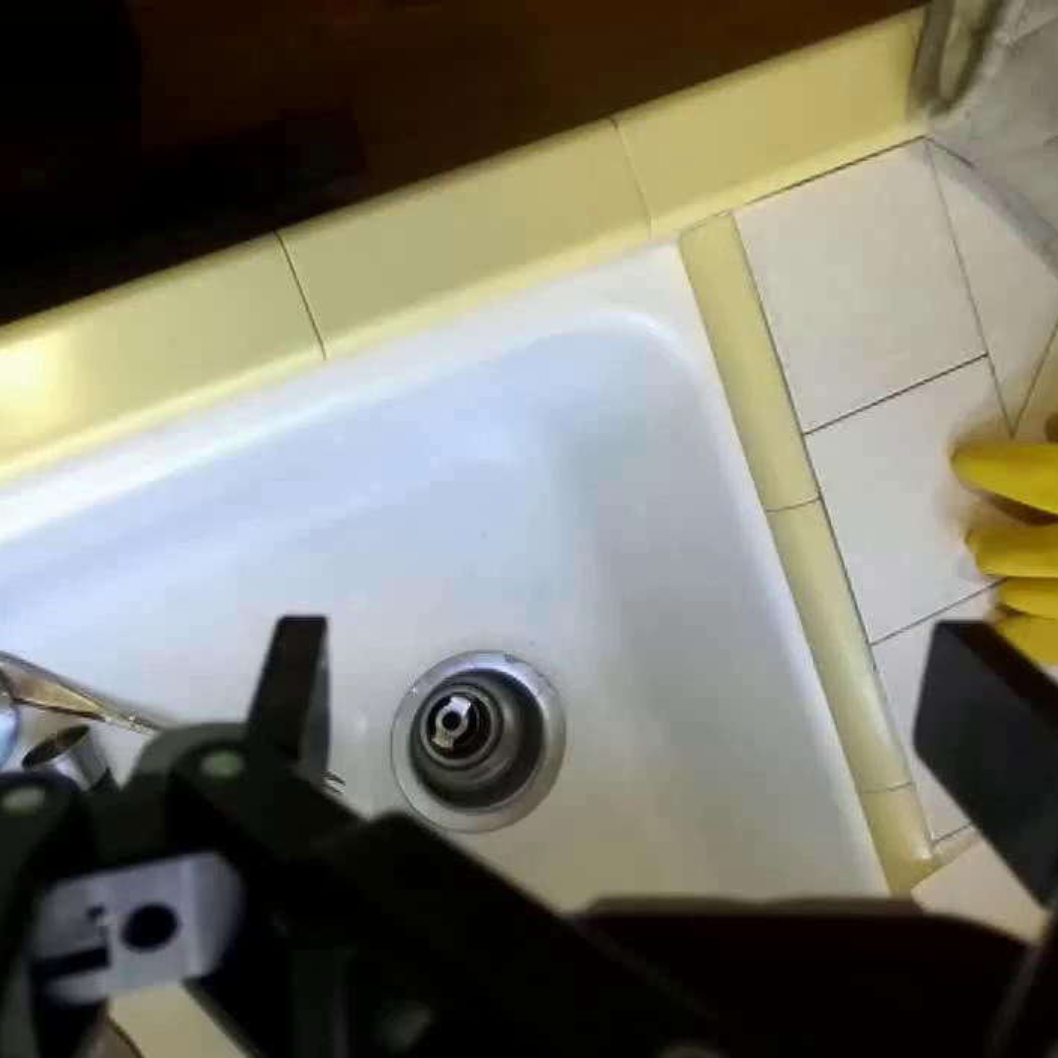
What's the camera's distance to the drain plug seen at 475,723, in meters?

0.68 meters

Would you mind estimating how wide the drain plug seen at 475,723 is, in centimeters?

11 centimeters

